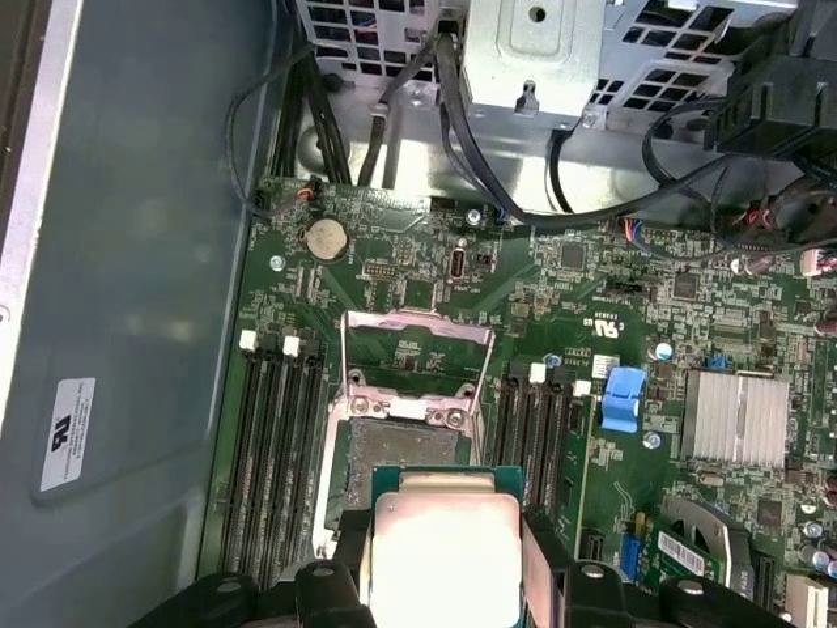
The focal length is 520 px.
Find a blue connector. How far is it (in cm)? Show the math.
Position in the image: (627, 397)
Endpoints: (617, 430), (627, 367)
Apparent span = sqrt((627 - 617)**2 + (430 - 367)**2) = 64 px
True span ~ 3.1 cm
Depth = focal length * true span / apparent span = 520 * 3.1 / 64 = 25.2 cm
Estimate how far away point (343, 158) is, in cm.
27.6
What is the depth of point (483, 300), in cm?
25.8
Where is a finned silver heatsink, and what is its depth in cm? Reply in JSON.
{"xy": [739, 416], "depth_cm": 24.4}
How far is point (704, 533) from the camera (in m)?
0.197
